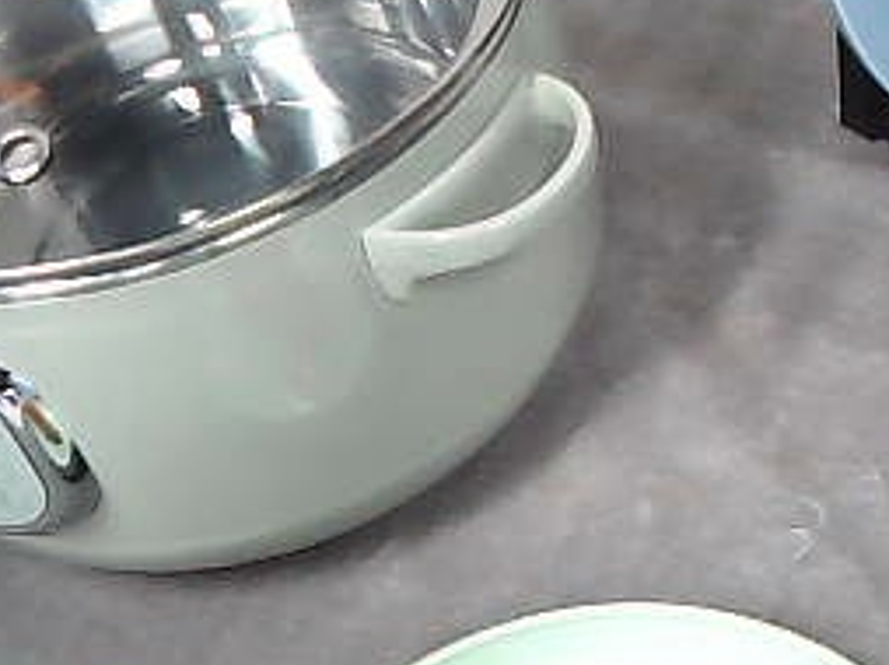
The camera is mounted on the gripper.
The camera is 38.1 centimeters above the table.
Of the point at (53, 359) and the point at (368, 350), the point at (53, 359) is higher.
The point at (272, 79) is 5.7 centimeters above the table.
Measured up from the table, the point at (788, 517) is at 0.0 centimeters.
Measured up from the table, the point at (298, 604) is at 0.0 centimeters.
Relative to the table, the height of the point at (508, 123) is 11.7 centimeters.
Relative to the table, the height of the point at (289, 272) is 12.0 centimeters.
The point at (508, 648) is 2.2 centimeters above the table.
